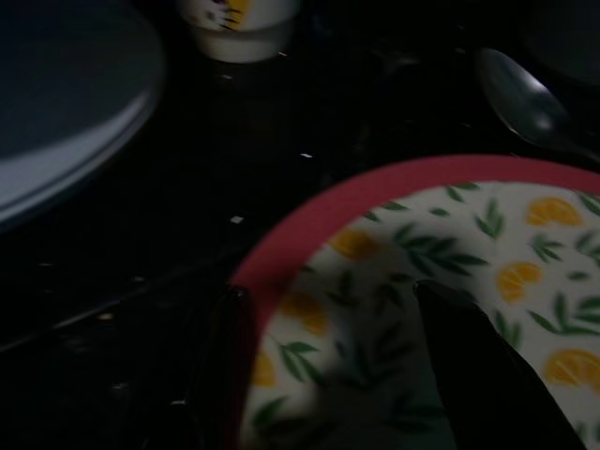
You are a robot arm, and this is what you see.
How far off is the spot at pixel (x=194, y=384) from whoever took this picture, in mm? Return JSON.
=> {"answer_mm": 67}
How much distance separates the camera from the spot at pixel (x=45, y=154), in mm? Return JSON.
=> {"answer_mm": 153}
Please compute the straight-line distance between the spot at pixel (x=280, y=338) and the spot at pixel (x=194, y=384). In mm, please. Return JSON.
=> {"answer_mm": 43}
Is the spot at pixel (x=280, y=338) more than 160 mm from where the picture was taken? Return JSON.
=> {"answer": false}
